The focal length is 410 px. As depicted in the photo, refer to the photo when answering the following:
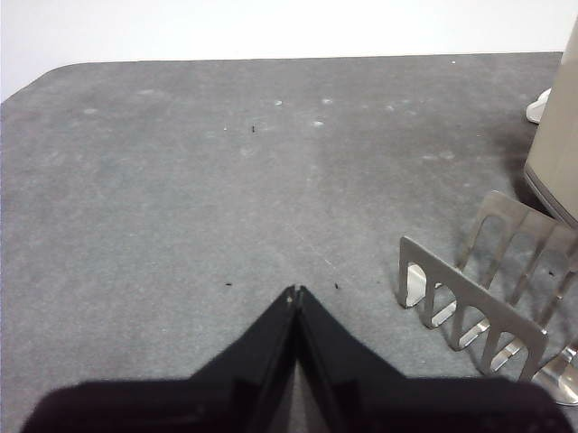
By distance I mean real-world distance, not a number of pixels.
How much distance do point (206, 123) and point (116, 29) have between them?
324 mm

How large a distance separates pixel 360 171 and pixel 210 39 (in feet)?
1.445

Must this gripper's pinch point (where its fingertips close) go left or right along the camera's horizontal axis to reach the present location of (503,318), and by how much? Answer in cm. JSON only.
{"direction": "right", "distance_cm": 9.2}

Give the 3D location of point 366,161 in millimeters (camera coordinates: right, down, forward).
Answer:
(71, -57, 415)

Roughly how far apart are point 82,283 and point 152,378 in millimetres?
100

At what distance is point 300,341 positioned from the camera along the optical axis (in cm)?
11.0

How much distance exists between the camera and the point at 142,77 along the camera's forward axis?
2.116 feet

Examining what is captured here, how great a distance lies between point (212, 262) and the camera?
0.974ft

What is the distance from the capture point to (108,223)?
0.340 meters

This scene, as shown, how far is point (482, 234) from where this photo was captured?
0.317m

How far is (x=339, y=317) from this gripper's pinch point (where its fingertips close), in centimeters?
13.7

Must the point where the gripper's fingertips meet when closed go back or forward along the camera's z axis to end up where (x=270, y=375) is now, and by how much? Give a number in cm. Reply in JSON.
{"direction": "back", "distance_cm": 4.1}

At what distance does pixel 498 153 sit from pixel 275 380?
0.407 m

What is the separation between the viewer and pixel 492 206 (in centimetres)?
25.0

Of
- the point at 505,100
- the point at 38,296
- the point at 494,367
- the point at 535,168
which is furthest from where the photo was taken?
the point at 505,100

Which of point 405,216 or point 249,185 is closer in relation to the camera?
point 405,216

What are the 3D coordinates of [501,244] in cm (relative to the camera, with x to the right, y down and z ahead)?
(12.8, 1.7, 25.6)

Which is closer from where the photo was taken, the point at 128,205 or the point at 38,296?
the point at 38,296

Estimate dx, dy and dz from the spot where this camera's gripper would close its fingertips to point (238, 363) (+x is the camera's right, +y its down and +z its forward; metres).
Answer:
(-0.013, 0.000, -0.039)

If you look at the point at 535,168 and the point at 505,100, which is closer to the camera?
the point at 535,168

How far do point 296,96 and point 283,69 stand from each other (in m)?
0.124

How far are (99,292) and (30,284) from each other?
2.06 inches

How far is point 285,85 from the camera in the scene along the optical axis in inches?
23.79

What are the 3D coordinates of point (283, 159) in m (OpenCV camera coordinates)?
(-0.013, -0.060, 0.423)

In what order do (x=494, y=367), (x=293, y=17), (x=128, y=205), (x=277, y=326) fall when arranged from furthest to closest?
(x=293, y=17), (x=128, y=205), (x=494, y=367), (x=277, y=326)

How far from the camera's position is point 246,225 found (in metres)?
0.331

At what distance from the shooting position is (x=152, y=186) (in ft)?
1.263
